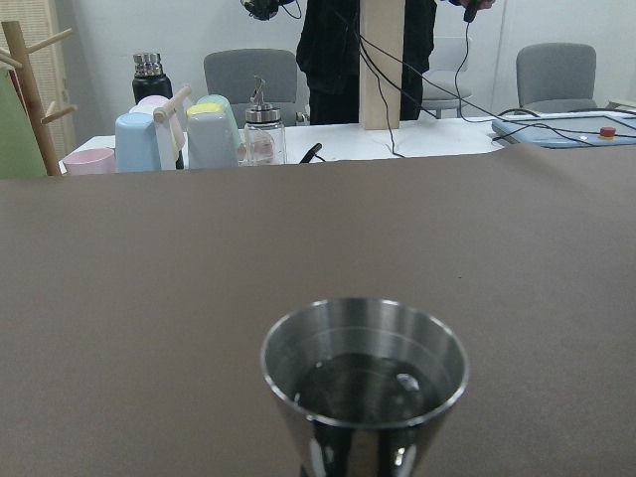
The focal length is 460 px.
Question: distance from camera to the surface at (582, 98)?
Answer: 214.9 centimeters

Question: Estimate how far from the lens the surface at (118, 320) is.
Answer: 32.2 centimeters

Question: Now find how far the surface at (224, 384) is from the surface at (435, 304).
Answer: 15.6 centimeters

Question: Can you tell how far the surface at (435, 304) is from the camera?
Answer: 32.9 centimeters

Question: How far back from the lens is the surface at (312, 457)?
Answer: 11.3 centimeters

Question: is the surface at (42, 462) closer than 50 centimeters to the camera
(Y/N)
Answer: Y

